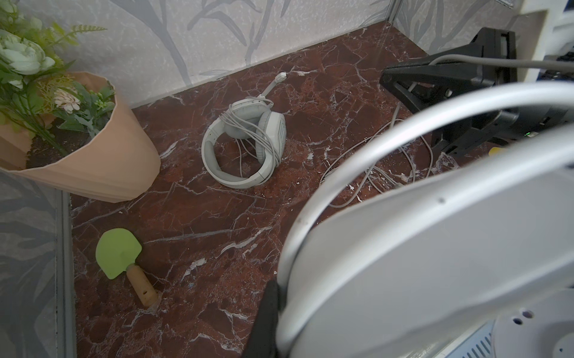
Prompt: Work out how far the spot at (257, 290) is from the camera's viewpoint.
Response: about 385 mm

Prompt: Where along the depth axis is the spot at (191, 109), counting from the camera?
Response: about 578 mm

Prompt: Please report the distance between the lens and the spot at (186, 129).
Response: about 548 mm

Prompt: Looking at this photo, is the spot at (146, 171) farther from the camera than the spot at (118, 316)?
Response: yes

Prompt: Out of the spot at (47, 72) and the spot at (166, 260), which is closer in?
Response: the spot at (47, 72)

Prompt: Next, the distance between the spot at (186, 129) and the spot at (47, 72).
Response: about 263 mm

